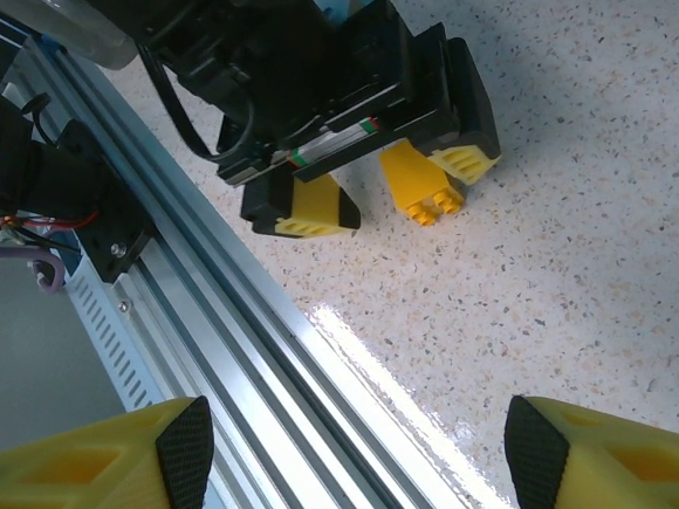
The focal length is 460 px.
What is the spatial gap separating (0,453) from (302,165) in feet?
0.475

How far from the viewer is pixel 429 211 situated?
0.256 m

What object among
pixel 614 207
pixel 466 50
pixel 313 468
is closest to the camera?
pixel 466 50

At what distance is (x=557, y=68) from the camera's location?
0.251 metres

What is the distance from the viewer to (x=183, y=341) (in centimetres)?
35.9

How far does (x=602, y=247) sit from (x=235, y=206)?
252mm

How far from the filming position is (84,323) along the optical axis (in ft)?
1.395

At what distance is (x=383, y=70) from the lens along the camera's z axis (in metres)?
0.163

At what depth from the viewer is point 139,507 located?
0.065m

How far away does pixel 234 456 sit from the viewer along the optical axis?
0.314m

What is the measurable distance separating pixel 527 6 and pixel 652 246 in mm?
158

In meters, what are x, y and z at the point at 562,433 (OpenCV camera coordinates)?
(0.035, 0.028, 0.070)

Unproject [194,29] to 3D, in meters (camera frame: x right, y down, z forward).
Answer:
(-0.046, -0.072, 0.146)

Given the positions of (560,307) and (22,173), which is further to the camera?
(22,173)

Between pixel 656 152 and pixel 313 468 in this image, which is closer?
pixel 656 152

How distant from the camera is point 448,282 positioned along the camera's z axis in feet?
0.854

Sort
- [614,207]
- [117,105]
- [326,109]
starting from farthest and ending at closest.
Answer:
[117,105], [614,207], [326,109]

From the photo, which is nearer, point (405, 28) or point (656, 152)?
point (405, 28)

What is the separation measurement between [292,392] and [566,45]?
26.7cm

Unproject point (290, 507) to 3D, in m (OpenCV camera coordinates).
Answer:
(-0.030, 0.157, 0.286)

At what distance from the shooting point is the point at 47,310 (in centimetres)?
46.6

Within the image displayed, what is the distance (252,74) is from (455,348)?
0.175 m

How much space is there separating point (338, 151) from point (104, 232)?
12.43 inches
